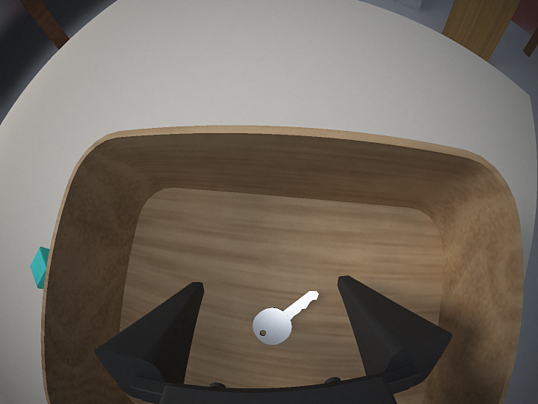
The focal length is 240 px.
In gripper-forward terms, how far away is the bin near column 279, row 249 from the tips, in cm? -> about 2.3 centimeters
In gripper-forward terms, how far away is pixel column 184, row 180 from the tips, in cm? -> about 4.4 centimeters
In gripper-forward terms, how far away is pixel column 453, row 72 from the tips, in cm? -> about 10.7 centimeters
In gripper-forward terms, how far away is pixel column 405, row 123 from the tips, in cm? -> about 7.0 centimeters
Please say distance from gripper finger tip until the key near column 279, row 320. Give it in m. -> about 0.024 meters
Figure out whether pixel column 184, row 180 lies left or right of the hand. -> left
